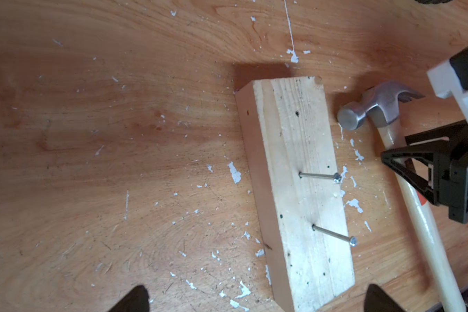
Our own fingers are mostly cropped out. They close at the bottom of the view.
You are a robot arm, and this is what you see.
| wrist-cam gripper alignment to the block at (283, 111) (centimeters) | 2.4 to the right; 3.4 up |
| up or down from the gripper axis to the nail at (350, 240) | down |
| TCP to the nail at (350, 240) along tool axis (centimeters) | 8.4 |
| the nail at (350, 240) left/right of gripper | right |
